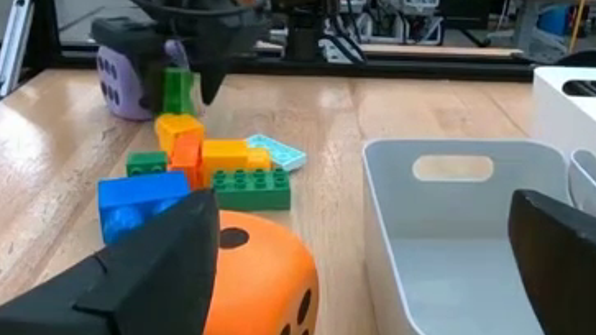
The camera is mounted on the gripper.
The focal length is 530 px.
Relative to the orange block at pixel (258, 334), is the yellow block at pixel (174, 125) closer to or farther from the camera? farther
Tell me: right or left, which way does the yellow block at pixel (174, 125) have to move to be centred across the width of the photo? right
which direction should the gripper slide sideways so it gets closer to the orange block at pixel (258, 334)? left
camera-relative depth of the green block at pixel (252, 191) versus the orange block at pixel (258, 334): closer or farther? farther
